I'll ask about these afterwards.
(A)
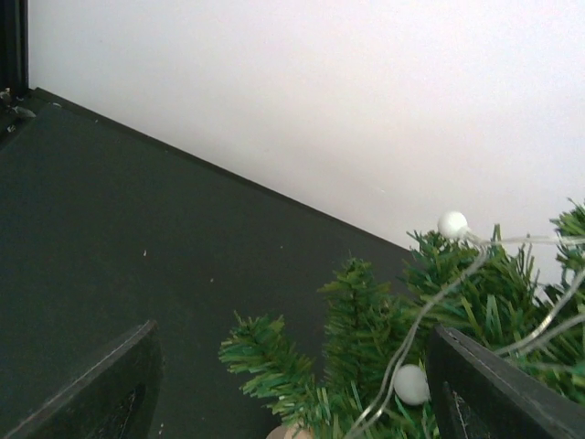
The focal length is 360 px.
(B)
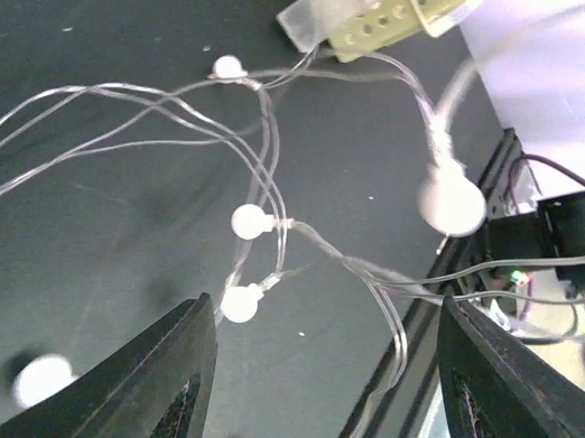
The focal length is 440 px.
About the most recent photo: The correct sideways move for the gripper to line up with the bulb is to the left.
